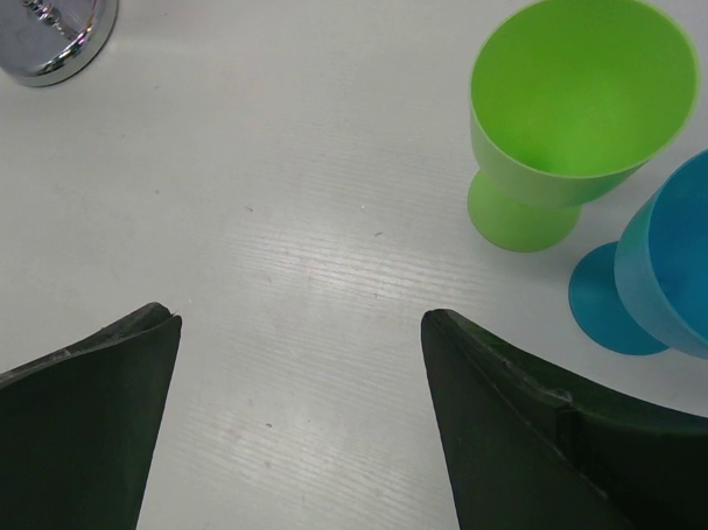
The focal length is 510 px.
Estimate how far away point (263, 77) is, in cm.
43.8
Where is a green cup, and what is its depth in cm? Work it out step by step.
Position in the image: (587, 64)
Edge pixels: (493, 33), (624, 179)
Size in the image = sqrt((624 - 493)^2 + (179 - 33)^2) = 196 px
Actual size ≈ 8.2 cm
Depth = focal length * actual size / size in the image = 510 * 8.2 / 196 = 21.3 cm
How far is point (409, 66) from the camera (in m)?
0.403
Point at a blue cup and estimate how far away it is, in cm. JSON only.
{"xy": [693, 289], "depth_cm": 26.5}
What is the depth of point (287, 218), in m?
0.406
